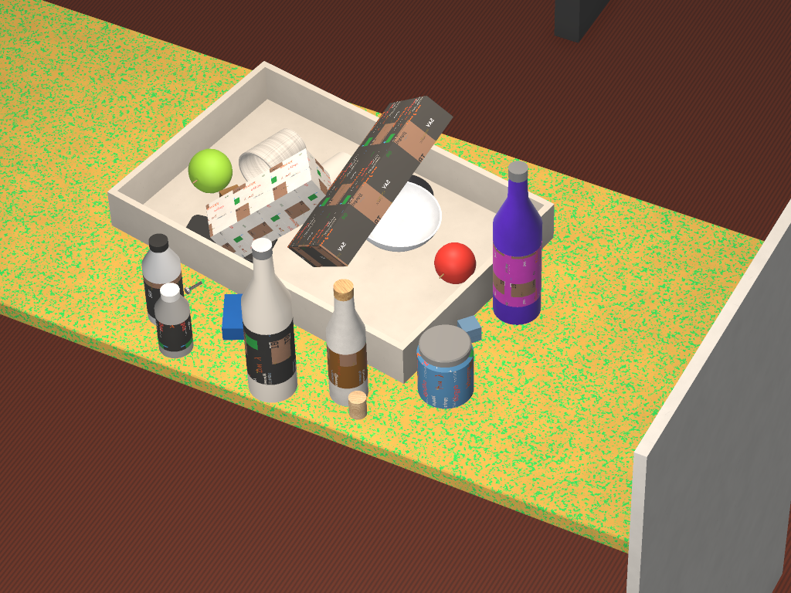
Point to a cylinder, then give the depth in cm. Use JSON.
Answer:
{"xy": [358, 404], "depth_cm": 427.7}

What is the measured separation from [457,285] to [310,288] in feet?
0.77

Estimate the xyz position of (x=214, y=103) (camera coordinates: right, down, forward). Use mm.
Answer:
(-302, -323, 4708)

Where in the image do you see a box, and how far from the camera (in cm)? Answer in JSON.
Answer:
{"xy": [268, 204], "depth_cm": 445.2}

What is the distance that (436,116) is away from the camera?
4.32 m

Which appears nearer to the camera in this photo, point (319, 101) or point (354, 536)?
point (319, 101)

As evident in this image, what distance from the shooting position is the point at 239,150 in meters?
4.73

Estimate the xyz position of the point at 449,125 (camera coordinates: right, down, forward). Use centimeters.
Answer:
(11.5, -36.2, 597.8)

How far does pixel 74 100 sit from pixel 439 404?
95.8 centimetres

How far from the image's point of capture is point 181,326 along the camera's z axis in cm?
435.5

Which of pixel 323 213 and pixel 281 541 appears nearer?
pixel 323 213

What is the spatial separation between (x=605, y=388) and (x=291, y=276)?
550 millimetres

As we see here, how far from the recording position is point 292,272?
452.4 cm

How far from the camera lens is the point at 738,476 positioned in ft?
14.85

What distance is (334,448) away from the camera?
5342 millimetres

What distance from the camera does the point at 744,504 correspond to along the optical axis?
462.8cm

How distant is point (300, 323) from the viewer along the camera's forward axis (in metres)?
4.43

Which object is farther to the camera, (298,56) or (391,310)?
(298,56)

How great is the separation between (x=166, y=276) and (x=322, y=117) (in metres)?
0.52
